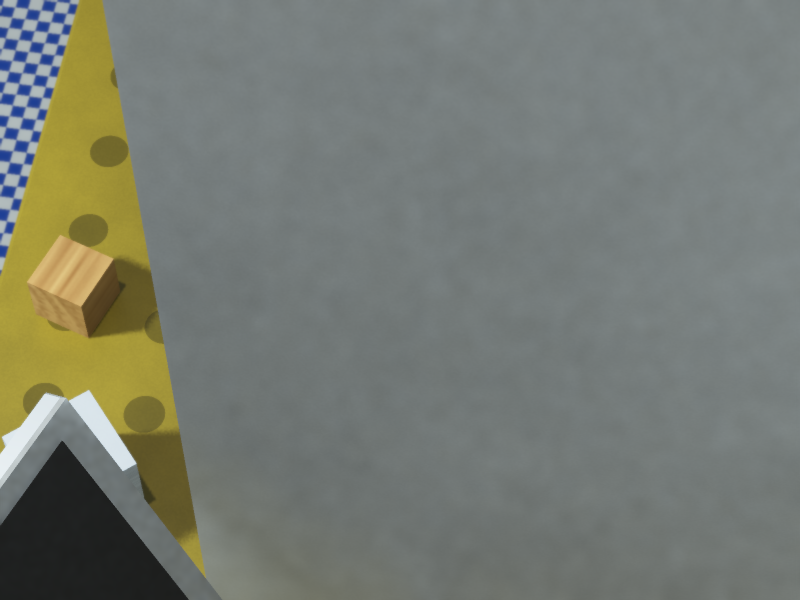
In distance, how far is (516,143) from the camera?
17.63 inches

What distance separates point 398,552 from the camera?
2.115 feet

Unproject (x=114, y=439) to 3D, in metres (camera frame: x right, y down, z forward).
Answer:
(-0.101, 0.049, 0.721)

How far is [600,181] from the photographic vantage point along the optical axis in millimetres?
456

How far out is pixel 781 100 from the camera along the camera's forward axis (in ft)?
1.39

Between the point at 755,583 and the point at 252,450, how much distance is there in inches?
6.40

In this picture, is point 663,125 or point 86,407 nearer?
point 663,125

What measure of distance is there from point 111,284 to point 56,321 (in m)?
0.03

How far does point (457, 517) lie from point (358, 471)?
38 mm

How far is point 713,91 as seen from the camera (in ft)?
1.39

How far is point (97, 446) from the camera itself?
1.885 feet

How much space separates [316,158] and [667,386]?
12.5 centimetres

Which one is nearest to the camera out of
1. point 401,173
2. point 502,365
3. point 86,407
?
point 401,173

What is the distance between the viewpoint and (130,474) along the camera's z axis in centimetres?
72.0

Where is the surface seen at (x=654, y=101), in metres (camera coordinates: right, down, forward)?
(0.054, -0.042, 0.429)

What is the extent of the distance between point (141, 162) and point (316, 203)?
0.138 feet

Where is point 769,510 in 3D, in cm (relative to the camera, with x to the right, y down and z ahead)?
(10.6, 6.1, 58.5)

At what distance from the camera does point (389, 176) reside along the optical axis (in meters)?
0.47

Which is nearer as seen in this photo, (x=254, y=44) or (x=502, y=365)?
(x=254, y=44)

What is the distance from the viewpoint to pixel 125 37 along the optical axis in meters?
0.43

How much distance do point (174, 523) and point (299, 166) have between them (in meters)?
0.30

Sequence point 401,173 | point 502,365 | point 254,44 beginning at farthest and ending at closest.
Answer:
point 502,365, point 401,173, point 254,44

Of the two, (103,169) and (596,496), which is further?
(103,169)
